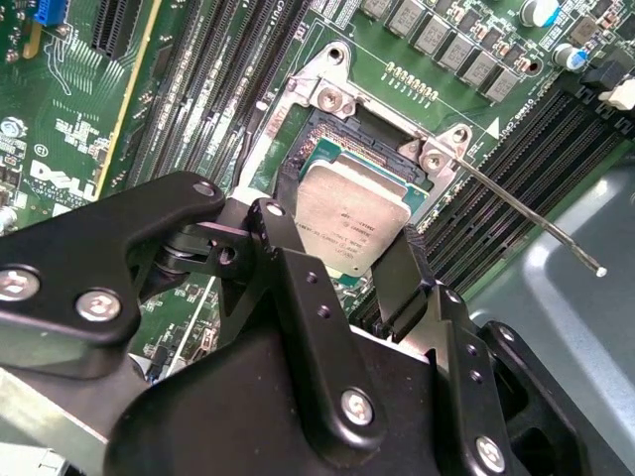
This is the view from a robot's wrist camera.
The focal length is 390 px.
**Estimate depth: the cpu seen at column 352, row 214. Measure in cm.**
15

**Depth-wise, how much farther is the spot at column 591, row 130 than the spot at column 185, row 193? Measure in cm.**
4

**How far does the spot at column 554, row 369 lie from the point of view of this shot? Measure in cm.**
15

